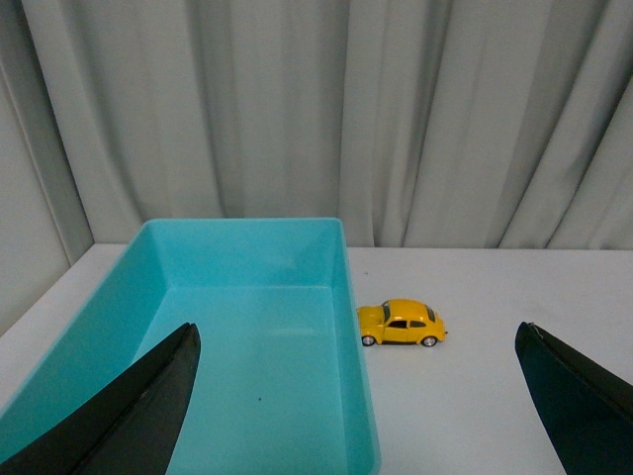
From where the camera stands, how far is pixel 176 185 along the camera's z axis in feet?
1.80

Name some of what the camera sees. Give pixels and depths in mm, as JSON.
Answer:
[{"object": "toy", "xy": [403, 323], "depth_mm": 428}]

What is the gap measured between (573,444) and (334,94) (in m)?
0.48

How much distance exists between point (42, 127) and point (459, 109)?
1.736 ft

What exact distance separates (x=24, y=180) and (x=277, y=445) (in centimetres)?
43.4

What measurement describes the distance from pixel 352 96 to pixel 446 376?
1.109ft

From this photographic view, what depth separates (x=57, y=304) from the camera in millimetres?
502

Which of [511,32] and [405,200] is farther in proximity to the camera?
[405,200]

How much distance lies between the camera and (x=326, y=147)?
540 millimetres

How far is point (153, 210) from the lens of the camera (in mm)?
589

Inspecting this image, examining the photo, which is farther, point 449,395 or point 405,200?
point 405,200

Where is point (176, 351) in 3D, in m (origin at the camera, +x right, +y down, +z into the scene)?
(-0.030, 0.023, 0.085)

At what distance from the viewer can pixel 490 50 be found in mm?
454

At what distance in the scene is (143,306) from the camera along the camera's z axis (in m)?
0.45

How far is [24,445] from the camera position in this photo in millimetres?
262

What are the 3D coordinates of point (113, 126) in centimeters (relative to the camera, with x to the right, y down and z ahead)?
(-26.8, -15.5, 51.9)

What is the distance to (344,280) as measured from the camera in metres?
0.40
